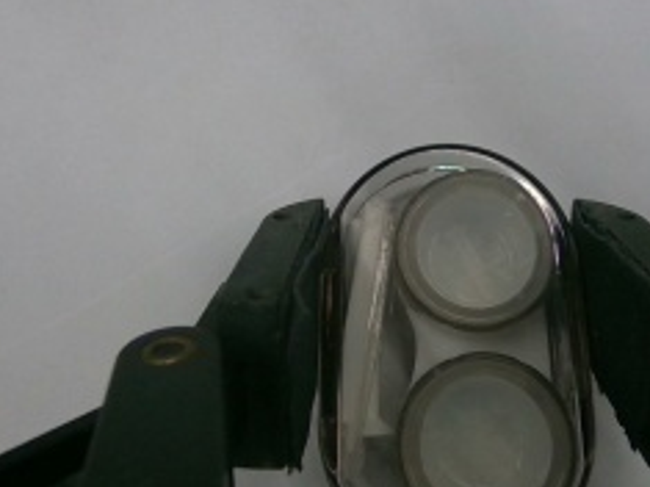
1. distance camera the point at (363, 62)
124 millimetres.
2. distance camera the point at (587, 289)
81 millimetres.
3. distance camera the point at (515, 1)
122 millimetres.
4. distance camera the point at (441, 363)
78 millimetres.
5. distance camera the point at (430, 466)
76 millimetres.
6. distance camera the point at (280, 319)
66 millimetres.
